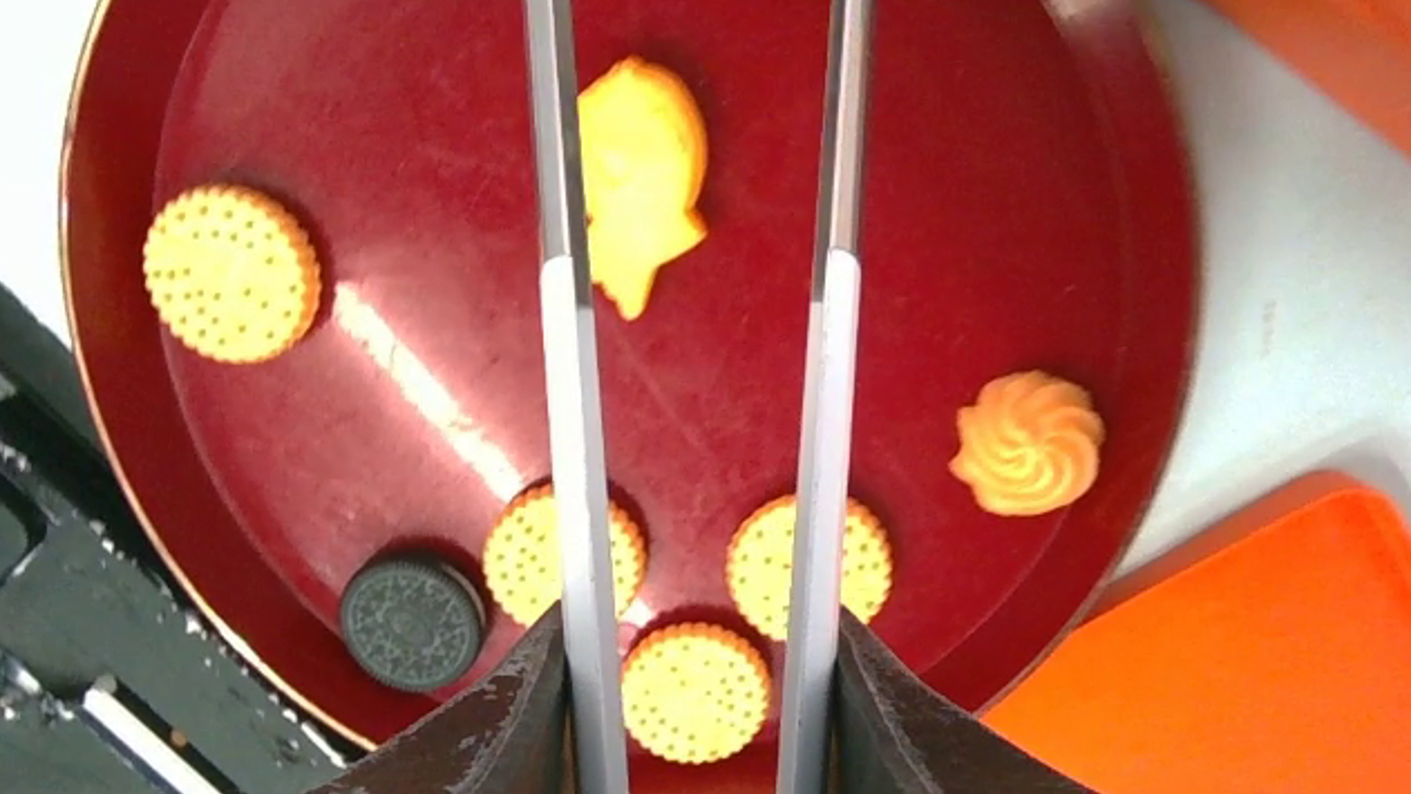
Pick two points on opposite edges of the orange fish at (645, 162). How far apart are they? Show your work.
Real size ≈ 5.6 cm
Endpoints: (638, 56), (653, 281)
Size in pixels = √((653 − 638)² + (281 − 56)²) = 225 px
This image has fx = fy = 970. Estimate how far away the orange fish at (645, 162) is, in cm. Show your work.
Depth = focal length × real size / size in pixels = 970 × 5.6 / 225 = 24.1 cm
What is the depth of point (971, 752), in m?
0.087
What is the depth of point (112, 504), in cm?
31.6
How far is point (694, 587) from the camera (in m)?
0.301
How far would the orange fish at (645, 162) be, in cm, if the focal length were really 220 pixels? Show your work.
Depth = focal length × real size / size in pixels = 220 × 5.6 / 225 = 5.5 cm
